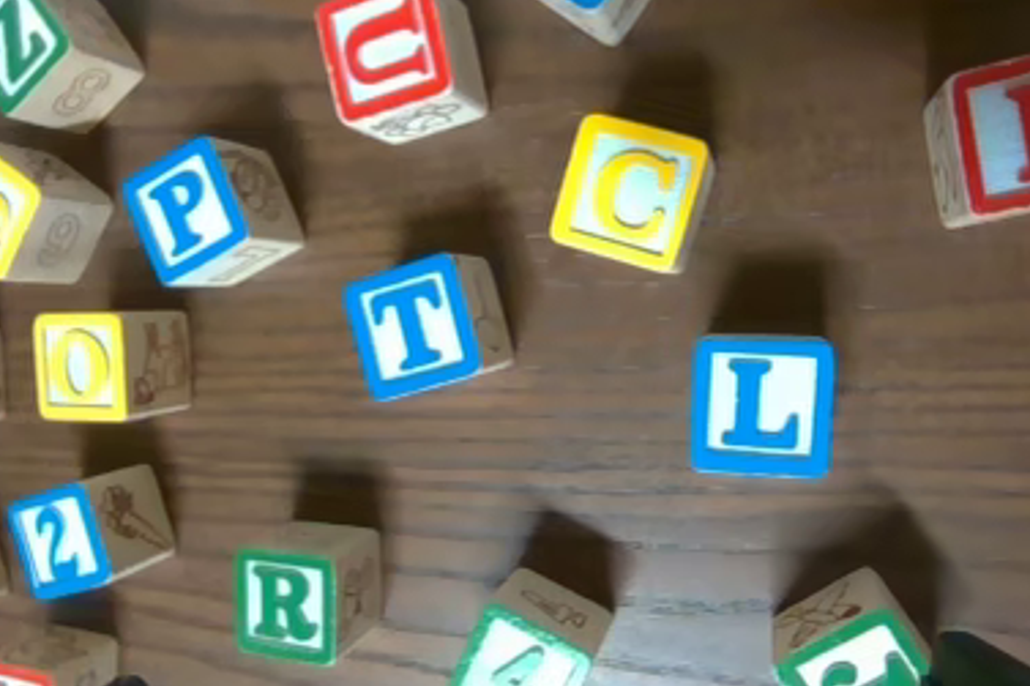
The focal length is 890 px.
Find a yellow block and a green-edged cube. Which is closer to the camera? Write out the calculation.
Yellow block: pixel (640, 165), depth ≈ 19.7 cm
Green-edged cube: pixel (312, 586), depth ≈ 23.2 cm
Comparison: 19.7 < 23.2
Closer to the camera: yellow block
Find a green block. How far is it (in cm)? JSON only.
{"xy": [851, 673], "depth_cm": 19.7}
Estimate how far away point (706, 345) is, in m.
0.20
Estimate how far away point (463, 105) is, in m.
0.22
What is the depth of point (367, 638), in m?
0.26
